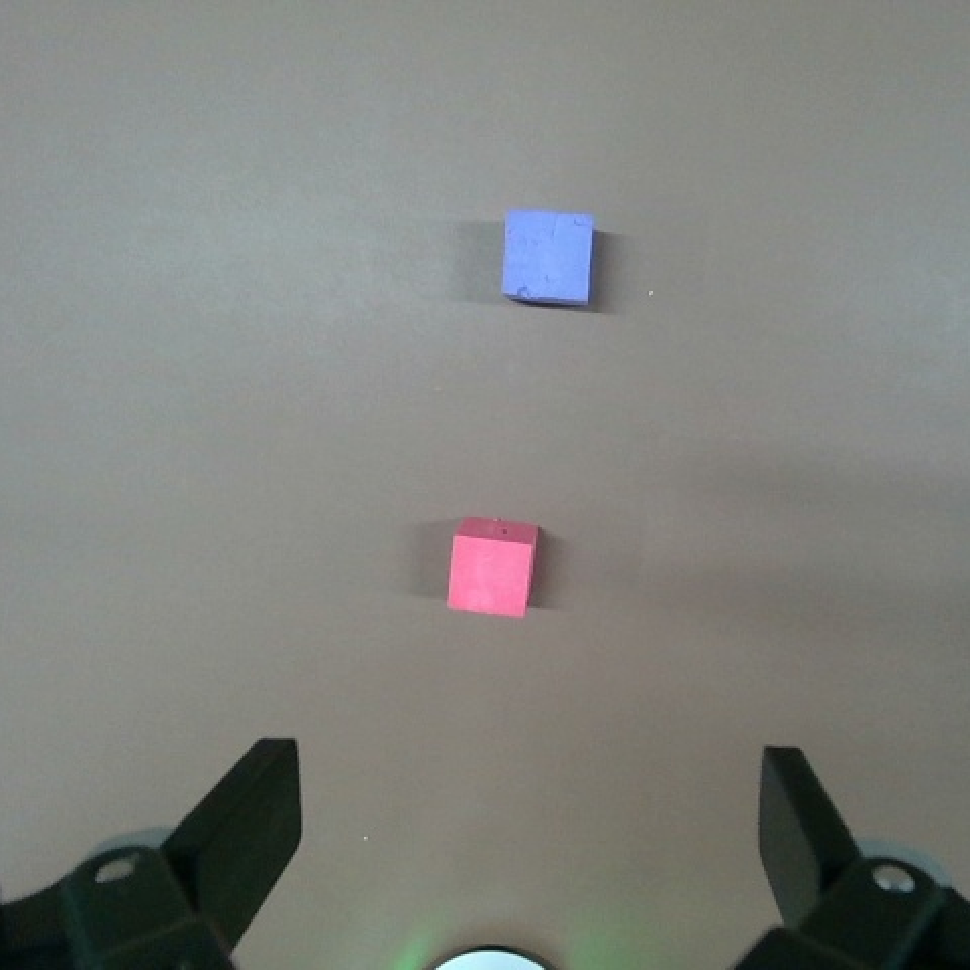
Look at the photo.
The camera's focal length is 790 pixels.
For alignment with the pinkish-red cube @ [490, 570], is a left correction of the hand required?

Yes

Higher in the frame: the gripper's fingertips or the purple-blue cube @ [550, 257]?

The purple-blue cube @ [550, 257]

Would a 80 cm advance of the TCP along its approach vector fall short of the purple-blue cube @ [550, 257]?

No

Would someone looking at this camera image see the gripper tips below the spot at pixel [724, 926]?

No

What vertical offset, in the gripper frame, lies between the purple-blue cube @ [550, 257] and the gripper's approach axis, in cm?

19.4 up

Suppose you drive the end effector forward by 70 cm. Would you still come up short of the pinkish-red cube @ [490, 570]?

No

